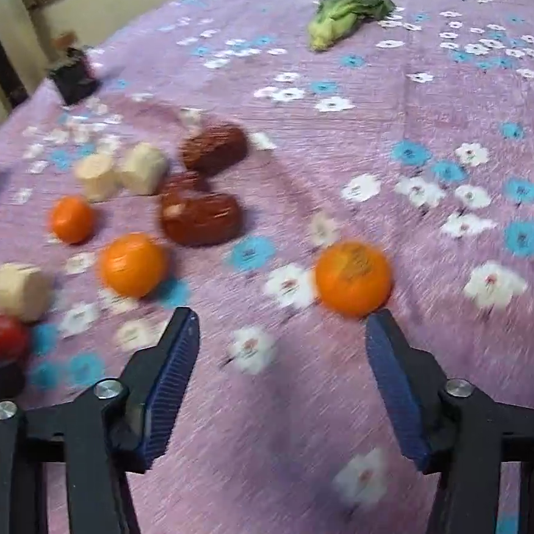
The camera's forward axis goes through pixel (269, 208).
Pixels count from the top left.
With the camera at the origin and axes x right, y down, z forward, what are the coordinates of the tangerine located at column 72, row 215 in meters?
-0.133, -0.002, 0.215

